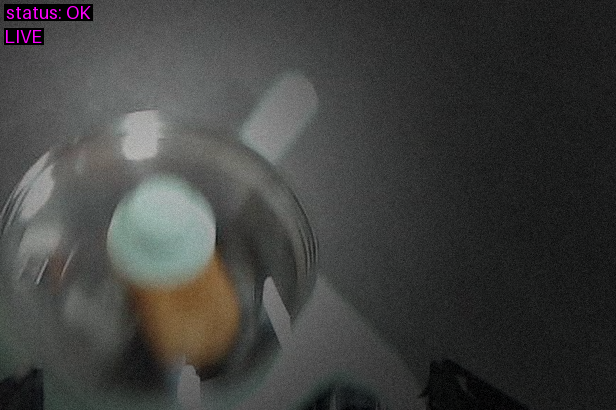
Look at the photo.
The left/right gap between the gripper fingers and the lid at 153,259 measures 3.9 centimeters to the left.
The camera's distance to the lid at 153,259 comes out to 28.9 centimeters.
